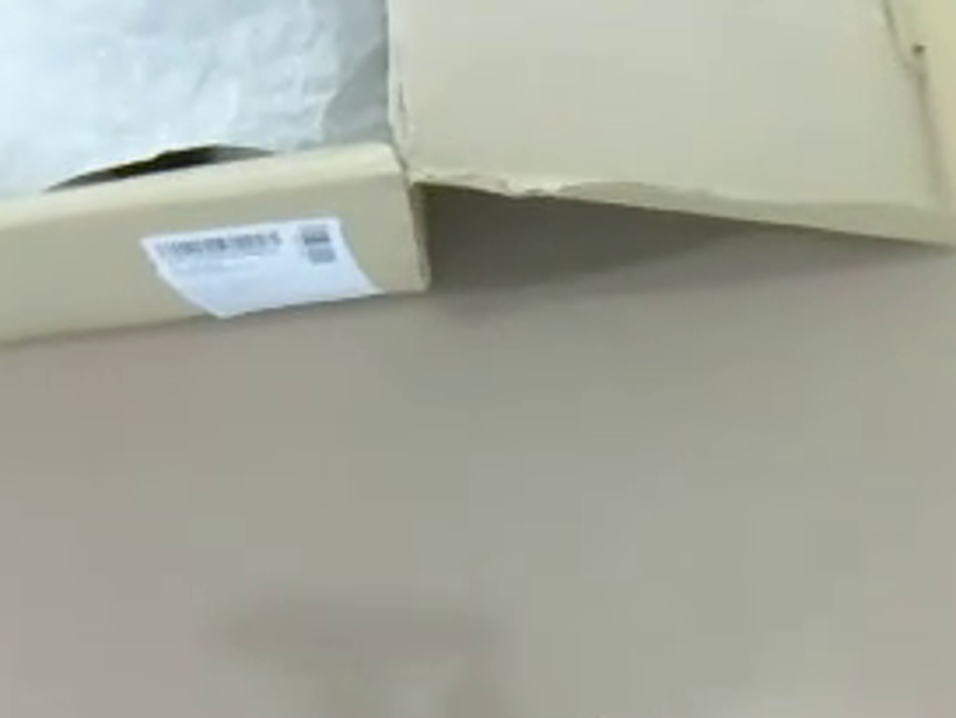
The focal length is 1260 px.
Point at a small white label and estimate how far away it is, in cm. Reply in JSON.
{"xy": [253, 260], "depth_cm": 32.7}
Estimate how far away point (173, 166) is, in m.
0.297
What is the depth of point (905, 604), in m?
0.394
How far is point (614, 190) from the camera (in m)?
0.290
